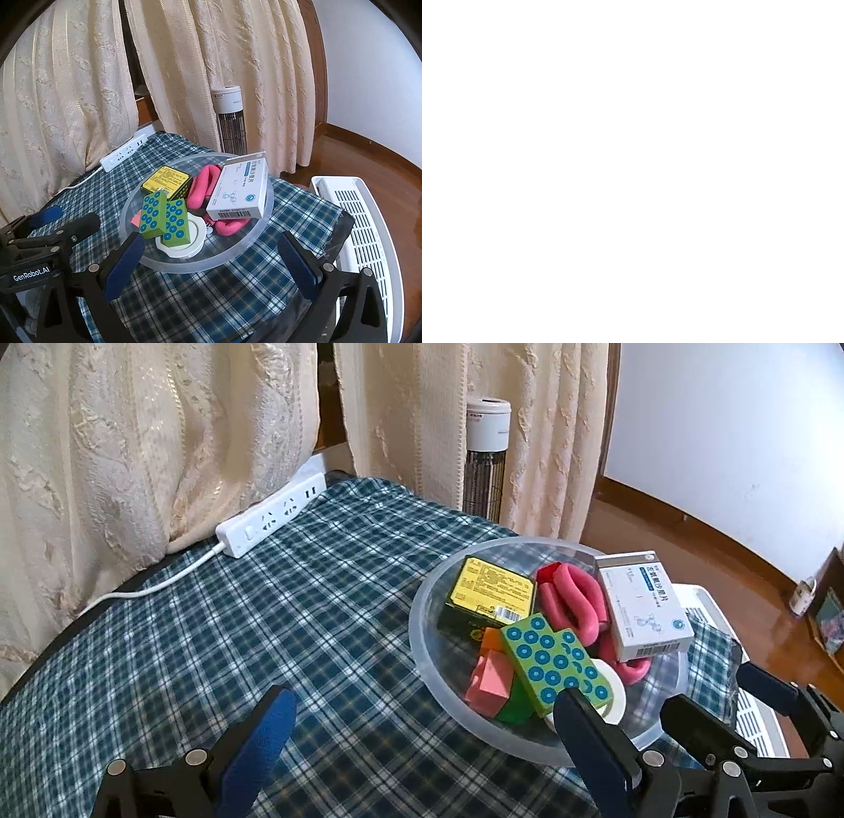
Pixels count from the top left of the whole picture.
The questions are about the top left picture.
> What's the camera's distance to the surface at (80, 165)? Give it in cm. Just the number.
42.5
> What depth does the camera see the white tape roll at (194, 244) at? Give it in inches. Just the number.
6.8
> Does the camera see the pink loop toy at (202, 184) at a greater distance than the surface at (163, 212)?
Yes
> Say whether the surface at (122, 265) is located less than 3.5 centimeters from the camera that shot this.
No
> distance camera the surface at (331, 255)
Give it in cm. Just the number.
13.6
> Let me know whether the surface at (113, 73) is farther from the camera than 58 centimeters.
No
